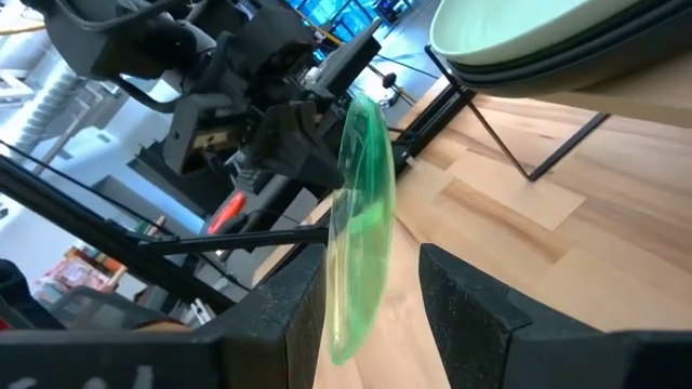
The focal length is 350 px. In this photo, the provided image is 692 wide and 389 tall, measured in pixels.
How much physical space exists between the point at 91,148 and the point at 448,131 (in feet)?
15.635

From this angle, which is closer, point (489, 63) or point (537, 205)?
point (489, 63)

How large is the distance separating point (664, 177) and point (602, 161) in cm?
5.3

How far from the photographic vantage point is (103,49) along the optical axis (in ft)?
0.719

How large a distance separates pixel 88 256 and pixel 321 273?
2959mm

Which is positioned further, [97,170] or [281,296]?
[97,170]

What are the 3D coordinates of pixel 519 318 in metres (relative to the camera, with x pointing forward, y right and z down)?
(0.062, 0.031, 0.021)

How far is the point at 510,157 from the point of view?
1.153 ft

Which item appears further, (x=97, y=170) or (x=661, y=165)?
(x=97, y=170)

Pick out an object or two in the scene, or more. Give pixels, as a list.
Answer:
- green plate (362,220)

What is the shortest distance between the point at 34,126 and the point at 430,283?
16.431ft

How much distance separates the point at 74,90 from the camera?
3.933 meters

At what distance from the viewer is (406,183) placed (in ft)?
1.820

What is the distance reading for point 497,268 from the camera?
1.066ft

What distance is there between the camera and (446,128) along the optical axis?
581 millimetres

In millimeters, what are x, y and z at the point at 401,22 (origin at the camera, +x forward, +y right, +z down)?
(5280, 889, -2664)

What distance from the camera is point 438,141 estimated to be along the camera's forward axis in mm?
569

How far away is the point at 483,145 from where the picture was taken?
0.469m
